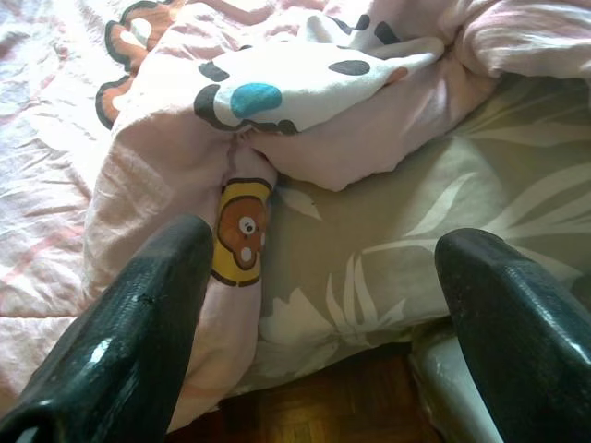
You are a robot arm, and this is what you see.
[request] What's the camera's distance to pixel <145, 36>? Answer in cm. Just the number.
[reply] 38.3
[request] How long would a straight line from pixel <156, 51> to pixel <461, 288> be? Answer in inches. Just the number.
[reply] 11.9
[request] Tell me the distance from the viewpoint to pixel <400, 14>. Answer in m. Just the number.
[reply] 0.255
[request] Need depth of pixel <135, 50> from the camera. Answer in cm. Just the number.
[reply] 38.2
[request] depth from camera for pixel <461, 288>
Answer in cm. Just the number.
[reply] 8.8
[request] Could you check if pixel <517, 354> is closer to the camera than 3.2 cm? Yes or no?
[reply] no
